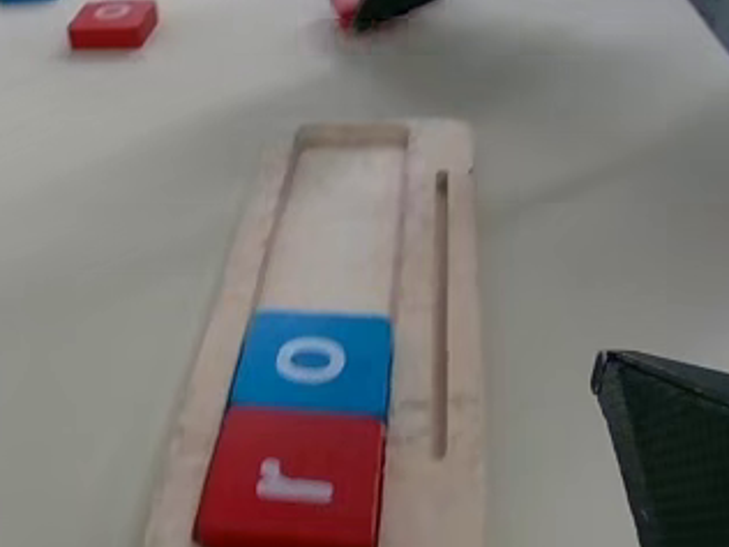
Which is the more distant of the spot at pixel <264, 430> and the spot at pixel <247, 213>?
the spot at pixel <247, 213>
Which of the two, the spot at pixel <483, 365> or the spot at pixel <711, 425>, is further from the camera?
the spot at pixel <483, 365>
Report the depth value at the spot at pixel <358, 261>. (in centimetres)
approximately 21.4 cm
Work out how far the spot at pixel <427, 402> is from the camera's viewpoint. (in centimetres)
approximately 17.4 cm
